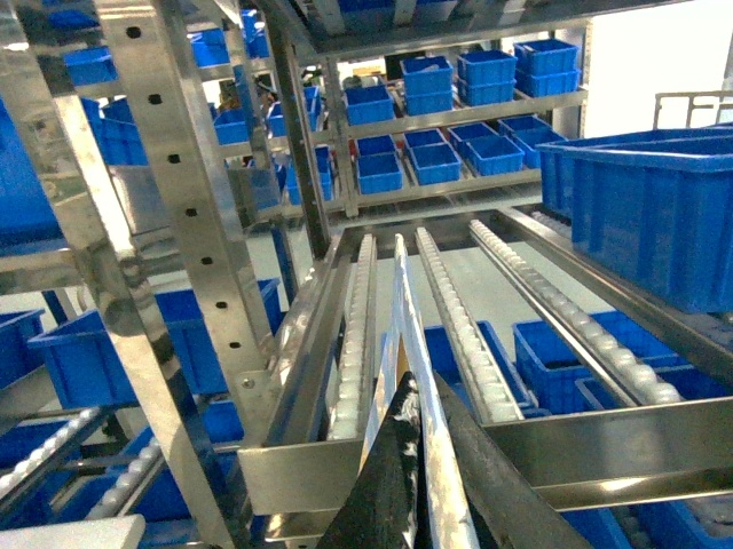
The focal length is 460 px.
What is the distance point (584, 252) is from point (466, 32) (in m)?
0.56

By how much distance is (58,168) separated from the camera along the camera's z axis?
15.37 inches

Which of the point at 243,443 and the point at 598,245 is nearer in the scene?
the point at 243,443

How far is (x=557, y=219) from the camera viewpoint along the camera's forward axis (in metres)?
1.11

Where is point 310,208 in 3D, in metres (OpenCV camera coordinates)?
(-0.148, -0.168, 1.027)

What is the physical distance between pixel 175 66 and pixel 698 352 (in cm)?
58.9

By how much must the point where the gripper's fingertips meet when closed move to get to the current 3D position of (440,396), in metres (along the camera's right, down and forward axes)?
(0.003, -0.002, -0.016)

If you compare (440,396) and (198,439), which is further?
(198,439)

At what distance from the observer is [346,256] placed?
1.06m

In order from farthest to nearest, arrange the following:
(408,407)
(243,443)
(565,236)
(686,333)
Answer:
(565,236) → (686,333) → (243,443) → (408,407)

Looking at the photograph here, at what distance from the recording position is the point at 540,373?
111.6 centimetres

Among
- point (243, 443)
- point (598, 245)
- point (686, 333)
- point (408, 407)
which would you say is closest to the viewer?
point (408, 407)

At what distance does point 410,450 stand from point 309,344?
57.4 centimetres

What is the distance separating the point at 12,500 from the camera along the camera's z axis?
0.78m

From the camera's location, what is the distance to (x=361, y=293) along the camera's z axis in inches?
33.55

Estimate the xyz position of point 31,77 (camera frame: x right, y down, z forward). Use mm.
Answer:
(-276, -165, 365)

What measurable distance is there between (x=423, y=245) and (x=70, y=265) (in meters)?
0.77

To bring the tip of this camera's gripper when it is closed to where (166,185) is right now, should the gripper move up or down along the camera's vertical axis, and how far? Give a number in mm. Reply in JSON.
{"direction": "up", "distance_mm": 113}

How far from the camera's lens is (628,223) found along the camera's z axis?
623 millimetres

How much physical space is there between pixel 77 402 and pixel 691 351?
1.16m

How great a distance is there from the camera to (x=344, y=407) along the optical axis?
0.48 meters

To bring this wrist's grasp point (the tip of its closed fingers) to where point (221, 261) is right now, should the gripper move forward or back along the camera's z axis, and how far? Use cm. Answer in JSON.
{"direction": "forward", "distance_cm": 35.3}

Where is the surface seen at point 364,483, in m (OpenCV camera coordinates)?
(-0.002, 0.029, 0.067)

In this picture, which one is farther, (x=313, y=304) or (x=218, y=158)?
(x=313, y=304)

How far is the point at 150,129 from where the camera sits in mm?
402

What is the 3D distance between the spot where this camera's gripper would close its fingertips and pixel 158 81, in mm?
397

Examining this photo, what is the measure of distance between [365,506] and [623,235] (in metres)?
0.68
